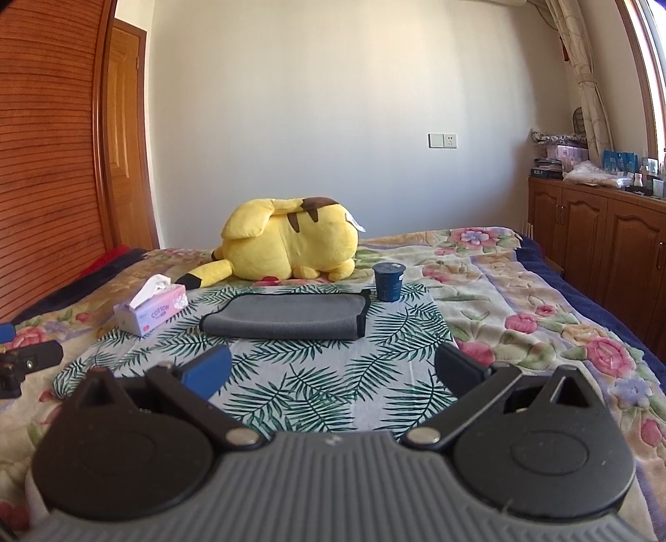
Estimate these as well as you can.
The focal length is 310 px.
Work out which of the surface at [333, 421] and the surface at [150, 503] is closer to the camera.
The surface at [150, 503]
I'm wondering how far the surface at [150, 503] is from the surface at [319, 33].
2.0m
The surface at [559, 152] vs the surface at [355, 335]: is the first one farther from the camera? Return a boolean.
True
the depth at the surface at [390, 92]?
1.5m
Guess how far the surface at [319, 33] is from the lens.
1.4m
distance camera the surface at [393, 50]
1.4m
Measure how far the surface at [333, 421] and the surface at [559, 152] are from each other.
1.8m
